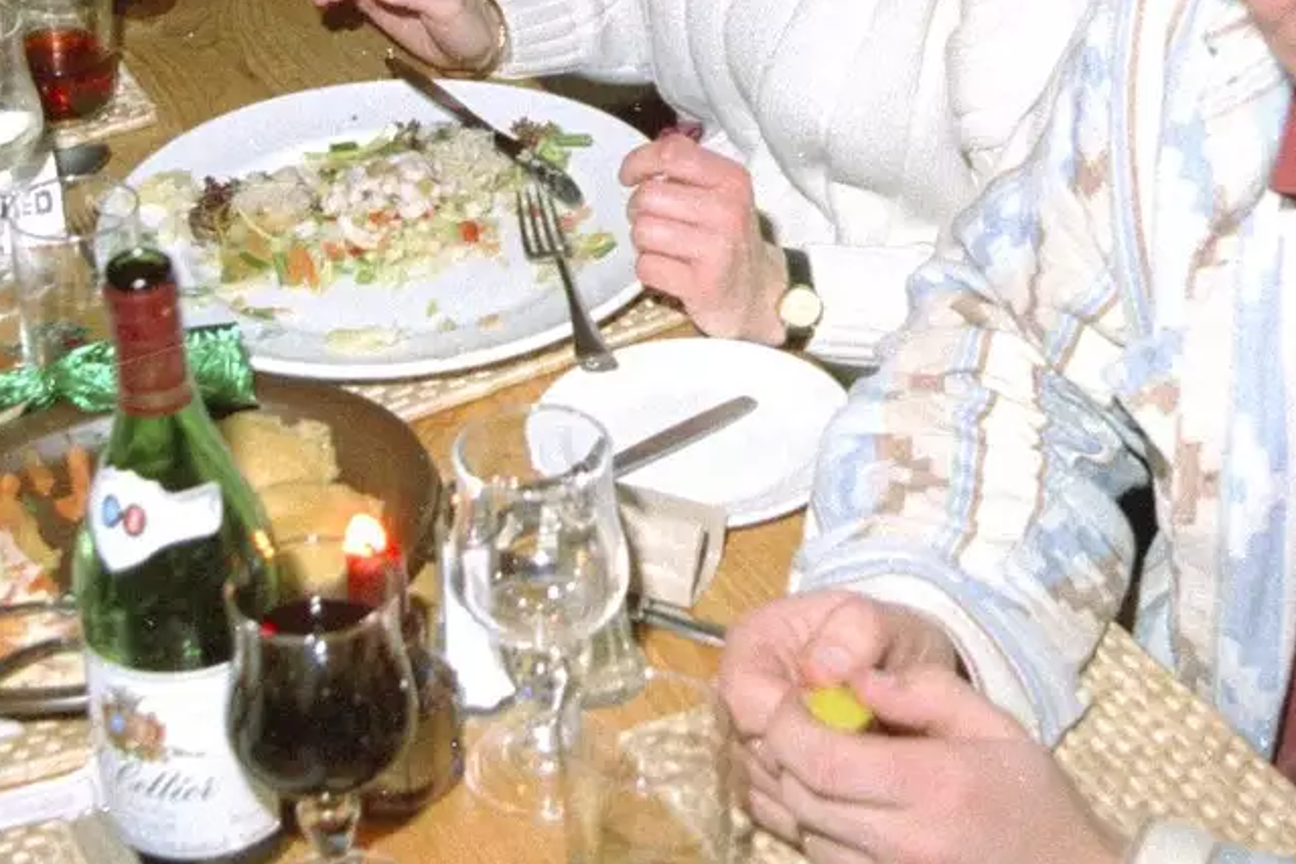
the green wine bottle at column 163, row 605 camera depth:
1.34m
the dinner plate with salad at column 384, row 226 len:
0.28m
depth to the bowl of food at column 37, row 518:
1.49m
